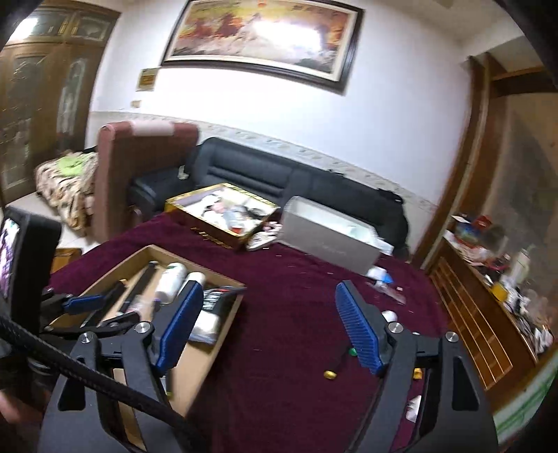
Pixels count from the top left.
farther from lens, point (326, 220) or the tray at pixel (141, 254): Point (326, 220).
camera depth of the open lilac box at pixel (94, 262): No open lilac box in view.
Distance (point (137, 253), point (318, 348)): 36 cm.
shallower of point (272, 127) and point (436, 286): Point (436, 286).
